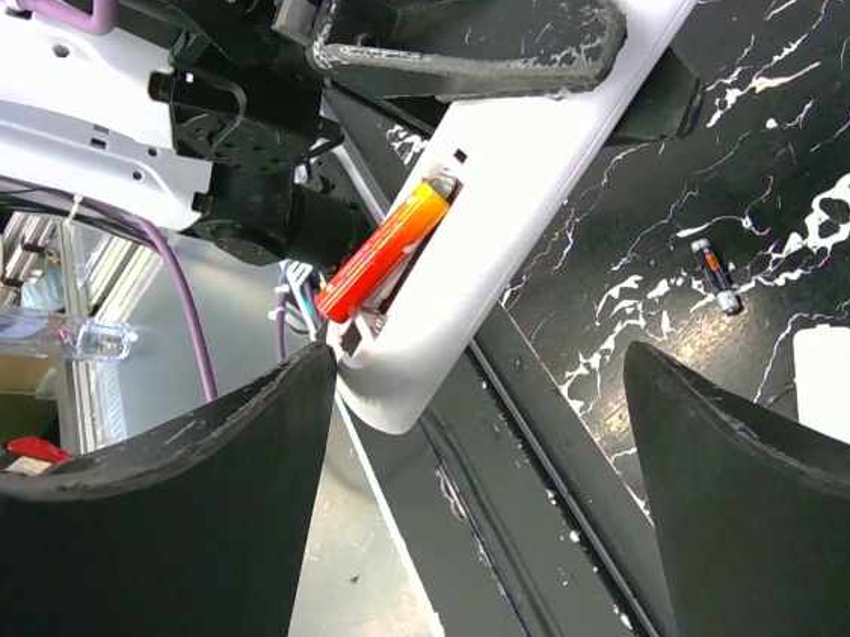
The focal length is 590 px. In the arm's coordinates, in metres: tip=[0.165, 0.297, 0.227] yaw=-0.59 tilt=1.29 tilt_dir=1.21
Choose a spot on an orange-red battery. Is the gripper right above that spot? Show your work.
Orange-red battery: at (425, 207)
Going straight down, the gripper lands at: (482, 358)
Gap right in the picture ≈ 0.000 m
Gap up in the picture ≈ 0.034 m
Picture right, in the arm's axes = (cos(yaw), sin(yaw)) = (cos(-0.59), sin(-0.59)) = (0.831, -0.556)
Picture up, in the arm's axes = (-sin(yaw), cos(yaw)) = (0.556, 0.831)
Move = gap right × picture right + gap up × picture up = 0.000 × (0.831, -0.556) + 0.034 × (0.556, 0.831) = (0.019, 0.028) m
New position = tip + move = (0.165, 0.297) + (0.019, 0.028) = (0.184, 0.325) m
Distance to move = √(0.019² + 0.028²) = 0.034 m
Lined up (within 0.02 m)? 0.034 ≥ 0.02, so no
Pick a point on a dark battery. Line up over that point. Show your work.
Dark battery: at (729, 304)
Going straight down, the gripper lands at: (482, 358)
Gap right in the picture ≈ 0.010 m
Gap up in the picture ≈ 0.061 m
Picture right, in the arm's axes = (cos(yaw), sin(yaw)) = (cos(-0.59), sin(-0.59)) = (0.831, -0.556)
Picture up, in the arm's axes = (-sin(yaw), cos(yaw)) = (0.556, 0.831)
Move = gap right × picture right + gap up × picture up = 0.010 × (0.831, -0.556) + 0.061 × (0.556, 0.831) = (0.042, 0.045) m
New position = tip + move = (0.165, 0.297) + (0.042, 0.045) = (0.207, 0.342) m
Distance to move = √(0.042² + 0.045²) = 0.062 m
Lined up before moving (within 0.02 m)? 0.062 ≥ 0.02, so no
